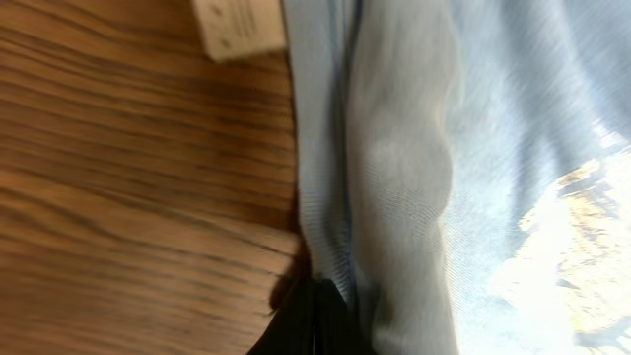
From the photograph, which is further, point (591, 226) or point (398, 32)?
point (591, 226)

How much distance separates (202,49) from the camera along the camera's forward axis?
0.094 meters

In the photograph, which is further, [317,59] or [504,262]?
[504,262]

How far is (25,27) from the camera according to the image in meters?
0.088

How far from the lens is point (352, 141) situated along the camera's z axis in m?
0.101

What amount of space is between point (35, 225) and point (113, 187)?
0.095ft

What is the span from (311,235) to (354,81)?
2.08 inches

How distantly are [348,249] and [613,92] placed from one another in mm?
104

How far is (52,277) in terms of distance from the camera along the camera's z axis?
10.8 cm

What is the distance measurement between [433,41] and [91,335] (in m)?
0.155

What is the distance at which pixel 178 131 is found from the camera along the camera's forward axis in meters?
0.099

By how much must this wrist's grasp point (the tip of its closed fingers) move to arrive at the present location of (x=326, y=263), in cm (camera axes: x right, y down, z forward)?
(0.5, -0.4, 1.7)

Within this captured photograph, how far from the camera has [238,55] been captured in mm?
95

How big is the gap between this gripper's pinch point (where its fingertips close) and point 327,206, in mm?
28

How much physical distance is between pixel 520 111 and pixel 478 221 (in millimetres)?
40

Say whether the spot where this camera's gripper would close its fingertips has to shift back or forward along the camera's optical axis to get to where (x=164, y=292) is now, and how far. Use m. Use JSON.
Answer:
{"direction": "forward", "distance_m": 0.018}

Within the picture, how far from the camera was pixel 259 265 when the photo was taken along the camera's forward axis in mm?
115

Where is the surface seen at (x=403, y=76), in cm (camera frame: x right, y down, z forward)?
(2.7, -3.1, 9.7)

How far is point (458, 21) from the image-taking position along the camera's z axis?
0.324 ft

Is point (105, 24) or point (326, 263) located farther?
point (326, 263)

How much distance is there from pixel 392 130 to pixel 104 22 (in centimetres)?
8.9

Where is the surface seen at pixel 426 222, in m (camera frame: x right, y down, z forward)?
(0.036, 0.014, 0.106)

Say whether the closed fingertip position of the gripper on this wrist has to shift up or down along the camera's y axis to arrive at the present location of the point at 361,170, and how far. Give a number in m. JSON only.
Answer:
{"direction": "up", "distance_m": 0.036}

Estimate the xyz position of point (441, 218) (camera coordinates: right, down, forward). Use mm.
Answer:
(44, 14, 112)

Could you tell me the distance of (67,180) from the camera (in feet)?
0.328
